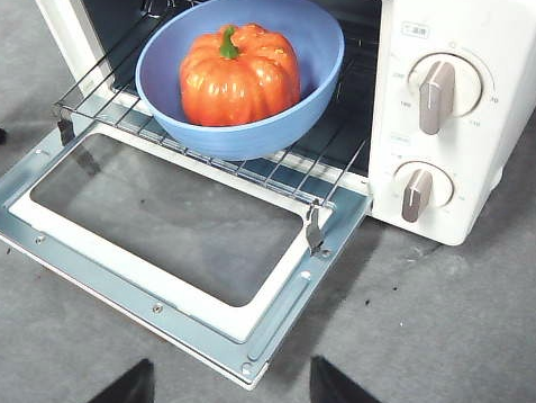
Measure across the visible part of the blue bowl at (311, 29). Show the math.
True span ~ 12.8 cm
Edge pixels: (136, 75), (337, 75)
Span in pixels = 337 - 136 = 201 px
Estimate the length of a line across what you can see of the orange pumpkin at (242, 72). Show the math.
True span ~ 7.6 cm
Edge pixels: (180, 81), (297, 66)
Span in pixels = sqrt((297 - 180)**2 + (81 - 66)**2) = 118 px
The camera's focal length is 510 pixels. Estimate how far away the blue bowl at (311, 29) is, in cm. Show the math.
Depth = focal length * true span / span in pixels = 510 * 12.8 / 201 = 32.5 cm
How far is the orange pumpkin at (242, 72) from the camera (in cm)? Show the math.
Depth = focal length * true span / span in pixels = 510 * 7.6 / 118 = 32.8 cm
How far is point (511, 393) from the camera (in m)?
0.314
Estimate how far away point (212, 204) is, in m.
0.443
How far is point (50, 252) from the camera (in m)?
0.391
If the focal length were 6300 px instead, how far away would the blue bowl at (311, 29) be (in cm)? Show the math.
Depth = focal length * true span / span in pixels = 6300 * 12.8 / 201 = 401.2 cm
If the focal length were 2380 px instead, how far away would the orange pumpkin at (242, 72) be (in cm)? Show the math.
Depth = focal length * true span / span in pixels = 2380 * 7.6 / 118 = 153.3 cm
